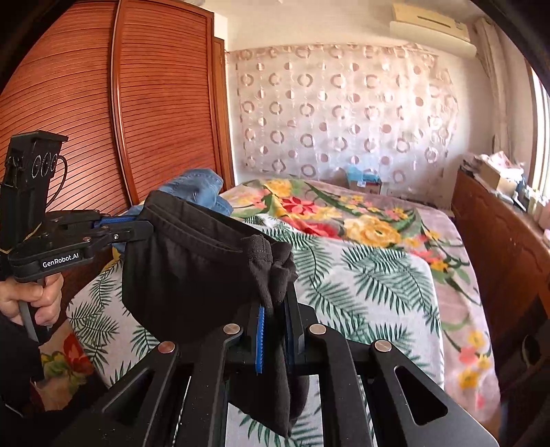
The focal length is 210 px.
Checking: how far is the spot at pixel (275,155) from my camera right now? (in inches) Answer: It's about 85.3 in away.
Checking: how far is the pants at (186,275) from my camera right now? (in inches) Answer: It's about 6.1 in away.
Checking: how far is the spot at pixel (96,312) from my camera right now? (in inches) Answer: It's about 11.3 in away.
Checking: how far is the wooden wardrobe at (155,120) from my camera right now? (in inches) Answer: It's about 32.1 in away.
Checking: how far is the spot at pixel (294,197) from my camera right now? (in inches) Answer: It's about 51.9 in away.
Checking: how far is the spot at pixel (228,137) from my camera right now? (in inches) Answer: It's about 86.6 in away.
